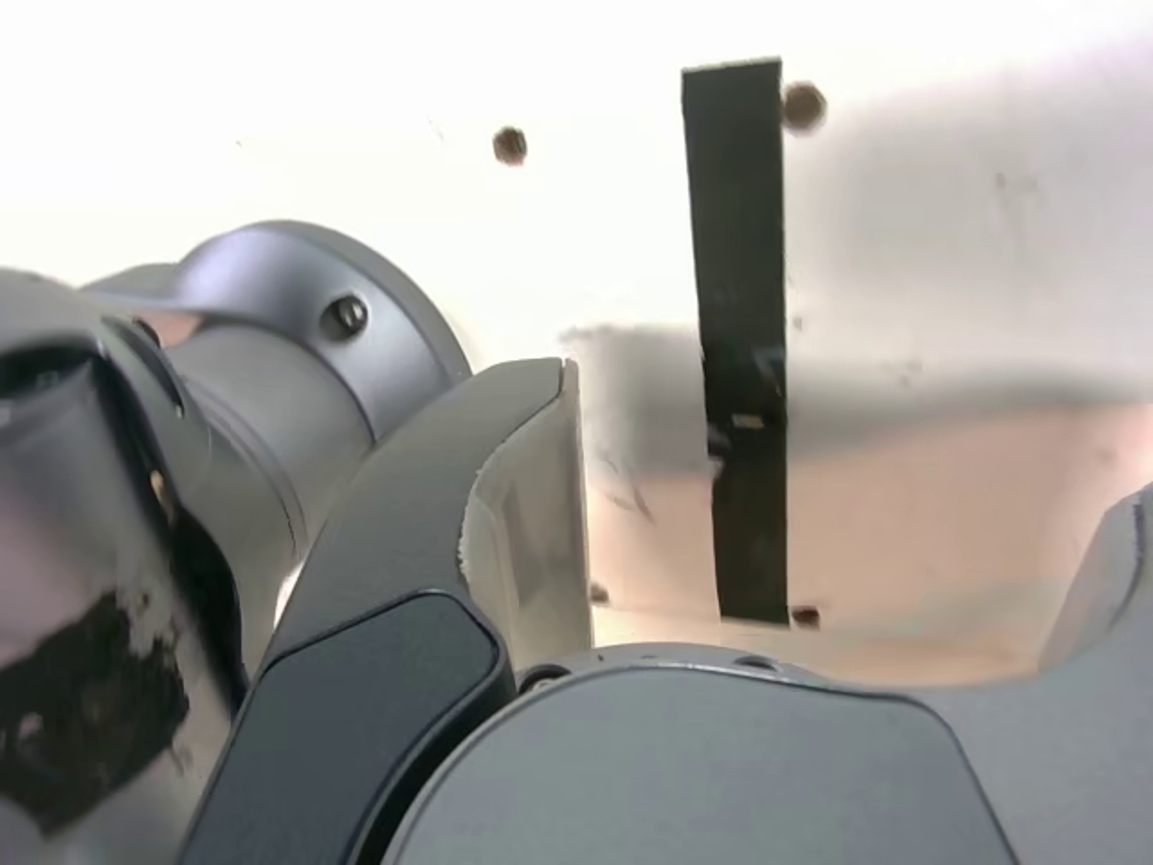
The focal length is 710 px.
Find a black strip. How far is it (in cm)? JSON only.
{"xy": [730, 103], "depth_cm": 14.5}
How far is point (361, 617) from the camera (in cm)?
7.2
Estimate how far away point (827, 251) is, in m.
0.15
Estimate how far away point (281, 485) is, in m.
0.16
